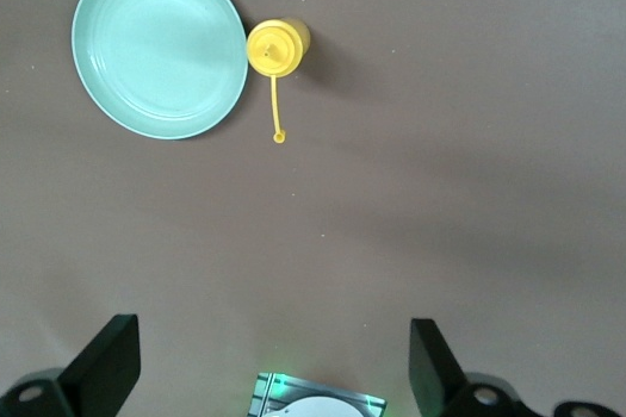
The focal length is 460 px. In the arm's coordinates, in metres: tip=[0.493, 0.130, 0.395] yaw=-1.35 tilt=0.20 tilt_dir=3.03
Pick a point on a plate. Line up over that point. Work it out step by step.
Plate: pixel (156, 33)
Going straight down, the gripper lands at: (319, 108)
Error right in the image: about -0.185 m
Error up in the image: about 0.087 m
Image right, in the arm's axes = (cos(yaw), sin(yaw)) = (cos(-1.35), sin(-1.35)) = (0.219, -0.976)
Image up, in the arm's axes = (-sin(yaw), cos(yaw)) = (0.976, 0.219)
Move = error right * image right + error up * image up = -0.185 * (0.219, -0.976) + 0.087 * (0.976, 0.219) = (0.044, 0.200) m
Goal = tip + move = (0.493, 0.130) + (0.044, 0.200) = (0.537, 0.330) m
Length of the move = sqrt(0.044^2 + 0.200^2) = 0.205 m
Lined up before moving (within 0.02 m)? 0.205 >= 0.02, so no
